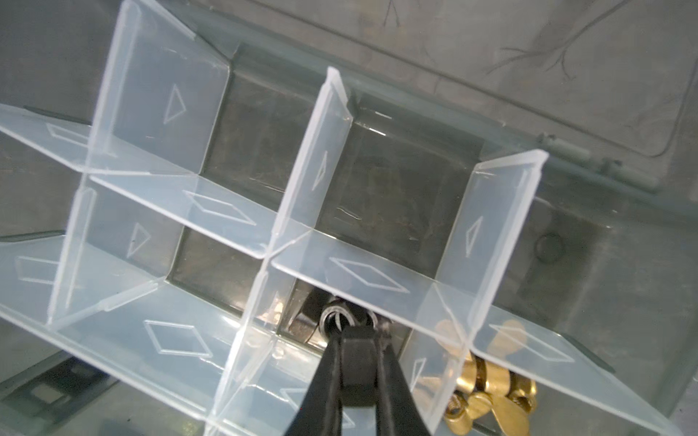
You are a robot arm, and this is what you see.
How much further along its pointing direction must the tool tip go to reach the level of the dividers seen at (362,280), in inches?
Looks like 0.6in.
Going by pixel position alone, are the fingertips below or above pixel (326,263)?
In the 2D image, the fingertips are below pixel (326,263).
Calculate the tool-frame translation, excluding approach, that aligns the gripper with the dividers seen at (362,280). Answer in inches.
You'd move 0.1in to the right and 0.8in up.
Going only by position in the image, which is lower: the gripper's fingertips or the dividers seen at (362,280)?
The gripper's fingertips are lower in the image.
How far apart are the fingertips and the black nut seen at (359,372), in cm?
It's 1.5cm.
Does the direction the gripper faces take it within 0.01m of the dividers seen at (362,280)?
no
